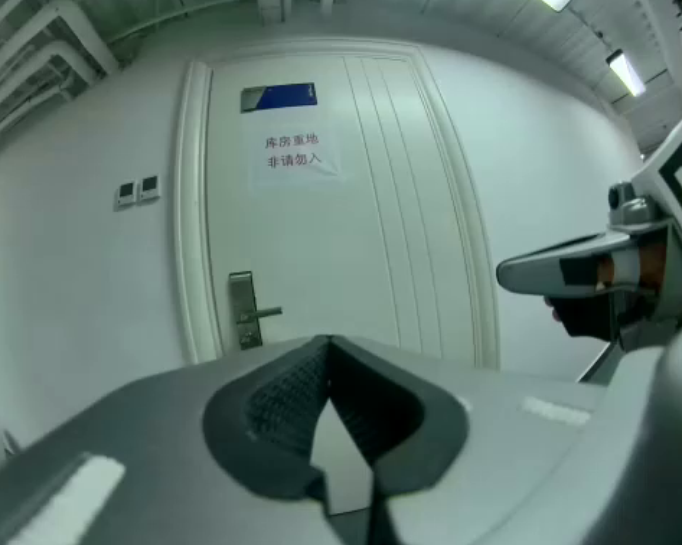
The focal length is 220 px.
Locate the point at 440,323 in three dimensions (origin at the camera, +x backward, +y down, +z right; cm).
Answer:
(-71.9, 18.1, 33.7)

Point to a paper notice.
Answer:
[299, 153]

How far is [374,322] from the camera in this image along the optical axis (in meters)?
0.687

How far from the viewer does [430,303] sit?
2.335 feet

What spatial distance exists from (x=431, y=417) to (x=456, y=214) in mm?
810

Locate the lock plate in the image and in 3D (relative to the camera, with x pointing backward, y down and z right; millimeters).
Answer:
[247, 310], at (-621, 119, -276)

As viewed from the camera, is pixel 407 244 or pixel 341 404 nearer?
pixel 341 404

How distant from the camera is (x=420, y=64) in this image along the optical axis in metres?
0.679

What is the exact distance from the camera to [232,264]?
0.617 m

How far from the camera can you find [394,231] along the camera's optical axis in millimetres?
687

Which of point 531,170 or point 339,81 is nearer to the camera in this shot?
point 339,81

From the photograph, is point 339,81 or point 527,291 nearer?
point 527,291

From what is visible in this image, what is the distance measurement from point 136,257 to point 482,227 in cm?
122.1

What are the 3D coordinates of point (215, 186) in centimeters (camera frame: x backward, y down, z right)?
(-59.6, -26.4, -40.3)

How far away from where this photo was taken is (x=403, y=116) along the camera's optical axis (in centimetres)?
68.0

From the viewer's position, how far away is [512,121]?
751 millimetres

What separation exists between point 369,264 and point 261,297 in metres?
0.345

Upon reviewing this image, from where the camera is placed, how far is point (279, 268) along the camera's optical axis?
0.639 m

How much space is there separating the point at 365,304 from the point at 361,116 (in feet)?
2.168
